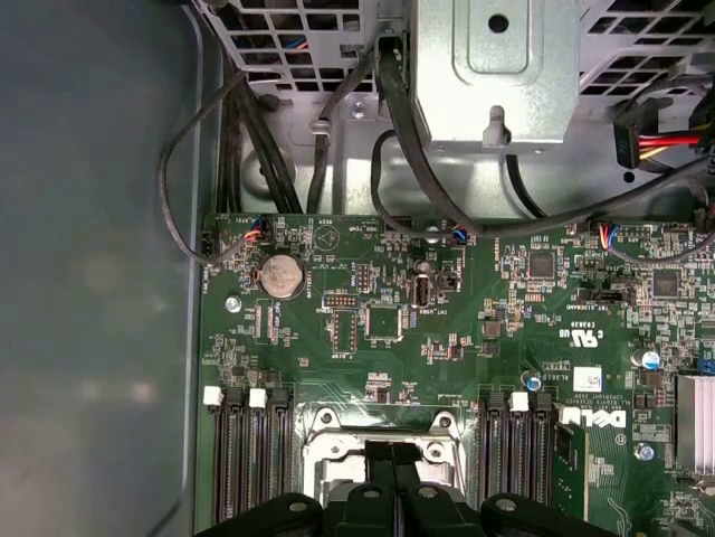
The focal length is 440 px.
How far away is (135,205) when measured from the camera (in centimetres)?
16.0

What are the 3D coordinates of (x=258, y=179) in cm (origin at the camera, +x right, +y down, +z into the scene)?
(-5.1, -4.9, 23.0)

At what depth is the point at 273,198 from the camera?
22.5 centimetres

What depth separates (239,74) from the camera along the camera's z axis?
0.201 m

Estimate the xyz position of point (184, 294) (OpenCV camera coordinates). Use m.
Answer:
(-0.079, 0.009, 0.202)

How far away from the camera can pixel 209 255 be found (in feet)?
0.674

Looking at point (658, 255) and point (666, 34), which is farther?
point (658, 255)

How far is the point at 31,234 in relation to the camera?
11.2 centimetres

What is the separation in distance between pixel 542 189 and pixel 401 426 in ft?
0.448

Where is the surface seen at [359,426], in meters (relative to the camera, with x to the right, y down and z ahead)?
(0.001, 0.072, 0.209)

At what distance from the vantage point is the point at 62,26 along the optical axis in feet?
0.401

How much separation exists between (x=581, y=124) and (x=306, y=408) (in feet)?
0.649

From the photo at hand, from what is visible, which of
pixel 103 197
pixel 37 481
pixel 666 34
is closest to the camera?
pixel 37 481

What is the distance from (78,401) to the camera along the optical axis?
0.130 m

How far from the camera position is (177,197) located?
191mm

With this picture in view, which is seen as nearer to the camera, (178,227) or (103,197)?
(103,197)

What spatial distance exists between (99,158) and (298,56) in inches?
3.66

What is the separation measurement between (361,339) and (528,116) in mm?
122

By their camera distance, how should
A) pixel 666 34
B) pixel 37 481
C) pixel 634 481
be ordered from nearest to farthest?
pixel 37 481 → pixel 666 34 → pixel 634 481

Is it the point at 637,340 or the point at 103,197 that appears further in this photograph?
the point at 637,340

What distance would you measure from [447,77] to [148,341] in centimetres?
14.3

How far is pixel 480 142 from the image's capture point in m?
0.131

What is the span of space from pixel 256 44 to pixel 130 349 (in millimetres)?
129
